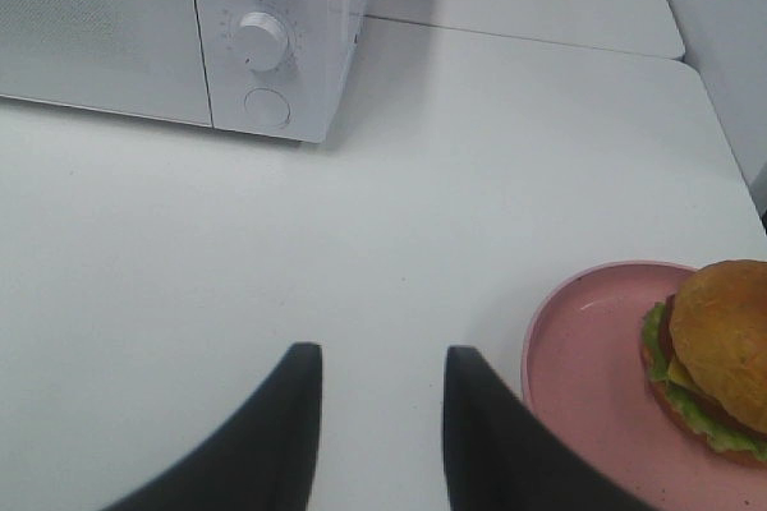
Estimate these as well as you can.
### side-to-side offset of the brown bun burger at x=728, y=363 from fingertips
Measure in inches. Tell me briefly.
About 6.8 in right, I think.

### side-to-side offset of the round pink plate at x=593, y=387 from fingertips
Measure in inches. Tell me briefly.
About 5.0 in right, I think.

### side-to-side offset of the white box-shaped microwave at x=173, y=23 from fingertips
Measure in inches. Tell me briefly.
About 5.6 in left, I think.

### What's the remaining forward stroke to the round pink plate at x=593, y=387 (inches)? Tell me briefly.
About 8.7 in.

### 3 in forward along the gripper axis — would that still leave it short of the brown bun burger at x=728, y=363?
Yes

